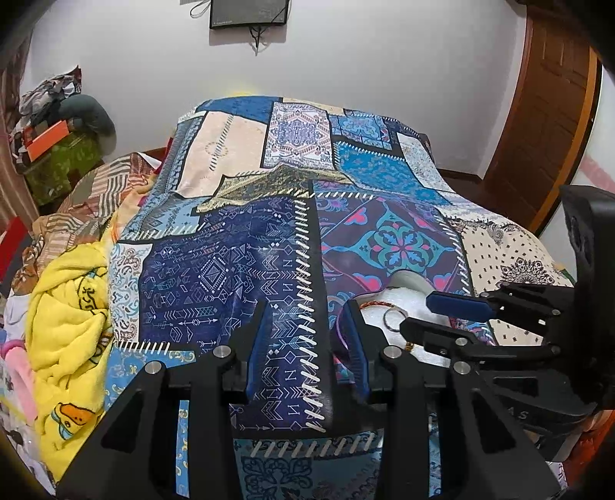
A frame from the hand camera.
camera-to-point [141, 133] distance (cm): 108.1
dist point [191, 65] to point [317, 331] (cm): 144.4
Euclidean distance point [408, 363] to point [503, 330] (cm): 25.3
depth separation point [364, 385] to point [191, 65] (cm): 82.6
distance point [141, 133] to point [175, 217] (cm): 136.0
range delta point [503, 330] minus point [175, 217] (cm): -8.2
